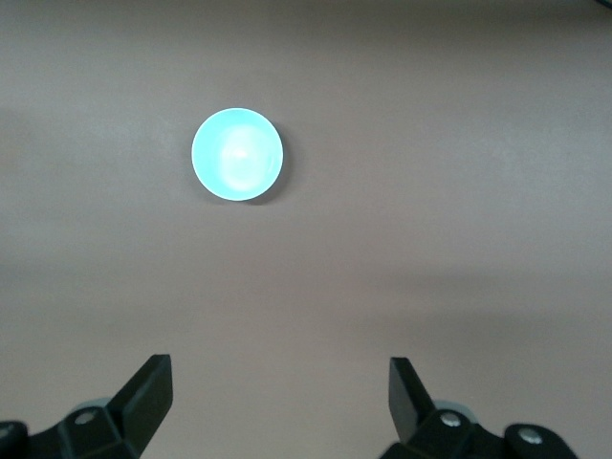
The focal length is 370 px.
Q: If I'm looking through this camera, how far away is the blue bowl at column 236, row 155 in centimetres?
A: 52.0 cm
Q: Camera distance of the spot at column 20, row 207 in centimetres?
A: 53.4 cm
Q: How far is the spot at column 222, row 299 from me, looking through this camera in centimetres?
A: 54.2 cm
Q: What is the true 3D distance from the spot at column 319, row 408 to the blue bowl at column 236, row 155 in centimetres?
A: 39.1 cm
